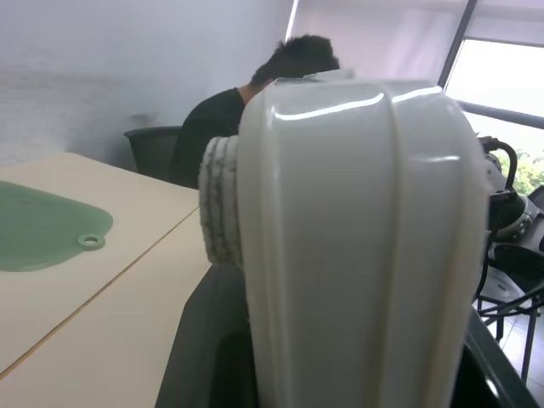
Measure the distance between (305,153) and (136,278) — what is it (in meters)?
0.423

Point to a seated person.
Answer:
(212,121)

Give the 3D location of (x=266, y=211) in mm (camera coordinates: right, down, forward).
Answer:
(-1, 1, 54)

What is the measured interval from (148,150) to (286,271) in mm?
873

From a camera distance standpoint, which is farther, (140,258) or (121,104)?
(121,104)

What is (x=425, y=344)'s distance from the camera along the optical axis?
5.9 cm

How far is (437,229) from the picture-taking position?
0.054m

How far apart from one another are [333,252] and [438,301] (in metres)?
0.021

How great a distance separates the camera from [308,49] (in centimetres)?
84.6

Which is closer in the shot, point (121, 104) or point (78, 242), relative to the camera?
point (78, 242)

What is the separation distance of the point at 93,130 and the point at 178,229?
19.43 inches

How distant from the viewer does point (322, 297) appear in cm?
5.7

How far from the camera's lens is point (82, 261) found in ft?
1.401

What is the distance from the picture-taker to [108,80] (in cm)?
84.7

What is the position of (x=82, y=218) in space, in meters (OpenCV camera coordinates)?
(-0.286, 0.021, 0.505)

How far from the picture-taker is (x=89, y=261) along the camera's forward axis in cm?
43.1

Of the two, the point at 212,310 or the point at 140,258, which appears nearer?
the point at 212,310

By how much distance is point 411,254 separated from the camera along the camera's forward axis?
0.182ft
